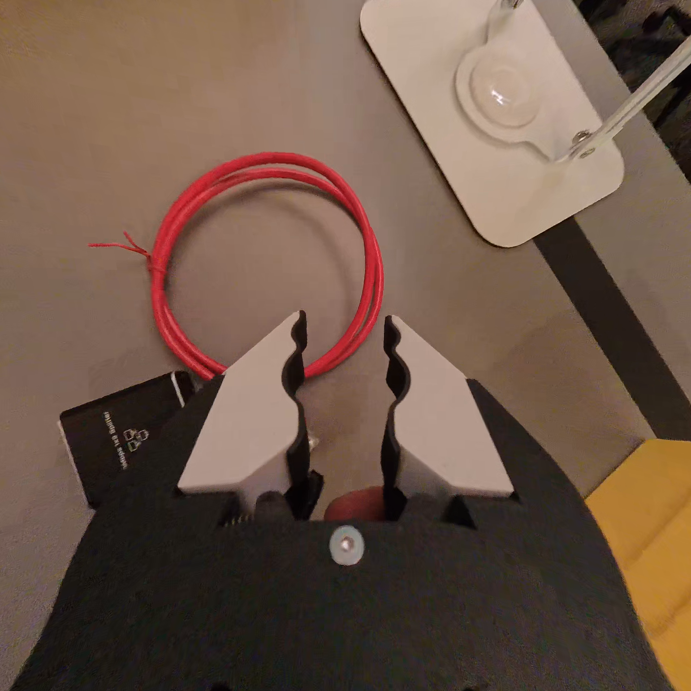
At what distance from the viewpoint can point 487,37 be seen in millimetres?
241

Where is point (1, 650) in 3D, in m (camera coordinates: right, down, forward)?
(-0.173, 0.154, 0.146)

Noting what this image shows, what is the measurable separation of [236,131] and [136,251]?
0.11 meters

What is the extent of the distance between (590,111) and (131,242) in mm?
379

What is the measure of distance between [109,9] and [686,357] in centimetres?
51.0

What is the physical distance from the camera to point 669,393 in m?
0.24

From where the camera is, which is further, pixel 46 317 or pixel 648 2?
pixel 648 2

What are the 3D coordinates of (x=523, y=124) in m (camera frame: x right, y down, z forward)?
(0.143, -0.178, 0.234)

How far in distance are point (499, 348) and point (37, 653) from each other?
0.24m

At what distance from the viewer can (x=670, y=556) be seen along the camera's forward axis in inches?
5.94

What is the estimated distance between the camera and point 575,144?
0.22 metres

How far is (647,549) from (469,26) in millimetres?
393

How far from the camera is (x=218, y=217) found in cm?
19.2

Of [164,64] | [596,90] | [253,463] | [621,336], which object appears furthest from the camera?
[596,90]

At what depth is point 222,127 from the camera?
200 millimetres

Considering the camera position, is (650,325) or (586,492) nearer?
(586,492)

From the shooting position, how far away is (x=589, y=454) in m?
0.22

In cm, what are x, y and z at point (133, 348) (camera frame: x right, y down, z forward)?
(-12.7, 0.2, 17.4)

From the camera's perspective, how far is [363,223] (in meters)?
0.17

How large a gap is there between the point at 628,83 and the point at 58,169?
207.9cm

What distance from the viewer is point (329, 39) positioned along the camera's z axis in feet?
0.73

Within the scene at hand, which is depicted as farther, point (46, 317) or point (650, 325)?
point (650, 325)

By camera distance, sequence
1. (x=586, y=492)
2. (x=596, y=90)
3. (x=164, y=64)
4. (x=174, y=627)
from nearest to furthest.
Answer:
(x=174, y=627) < (x=164, y=64) < (x=586, y=492) < (x=596, y=90)
